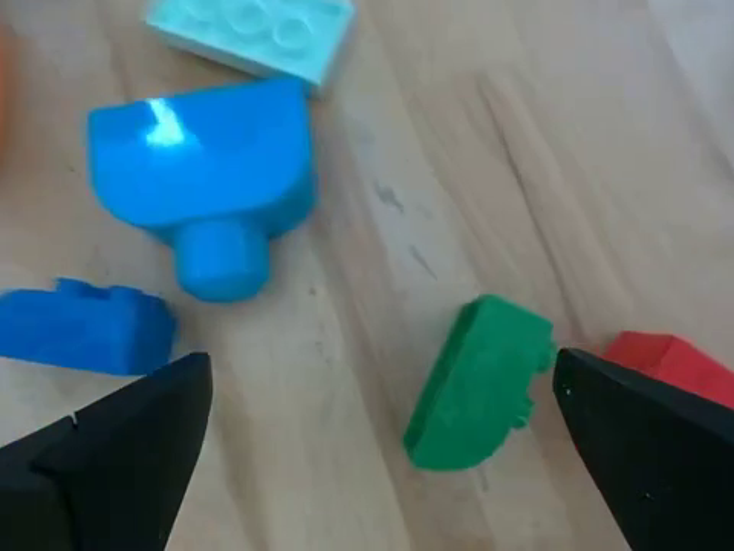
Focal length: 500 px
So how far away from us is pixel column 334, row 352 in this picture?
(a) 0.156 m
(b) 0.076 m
(a) 0.156 m
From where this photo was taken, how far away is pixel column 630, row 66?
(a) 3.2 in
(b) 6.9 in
(b) 6.9 in
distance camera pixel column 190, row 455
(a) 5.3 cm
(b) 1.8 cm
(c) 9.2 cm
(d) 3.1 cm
(c) 9.2 cm
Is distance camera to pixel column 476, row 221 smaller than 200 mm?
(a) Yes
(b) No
(a) Yes
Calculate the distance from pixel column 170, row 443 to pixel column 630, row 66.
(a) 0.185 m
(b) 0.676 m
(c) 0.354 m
(a) 0.185 m
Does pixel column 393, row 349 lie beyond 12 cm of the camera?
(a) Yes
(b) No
(a) Yes
